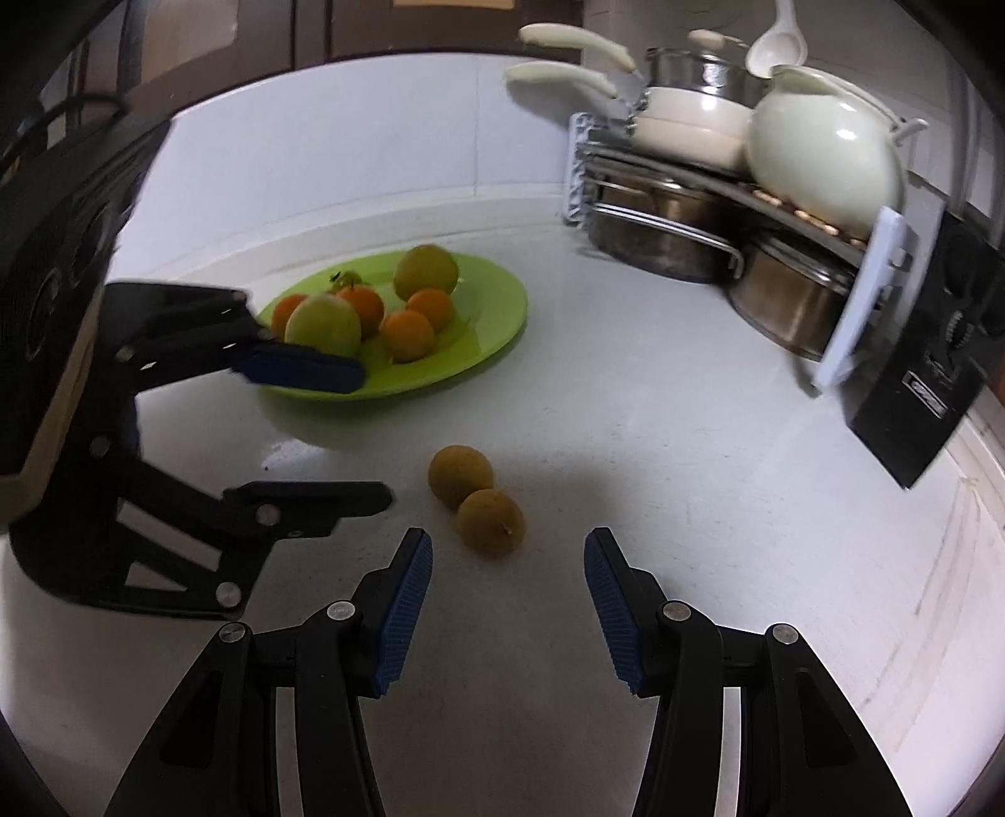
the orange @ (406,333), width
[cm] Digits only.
3.2
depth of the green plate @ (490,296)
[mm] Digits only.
288
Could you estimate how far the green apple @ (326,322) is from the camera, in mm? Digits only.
201
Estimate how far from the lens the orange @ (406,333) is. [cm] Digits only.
22.2
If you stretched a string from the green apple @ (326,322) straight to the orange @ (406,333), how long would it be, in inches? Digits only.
1.9
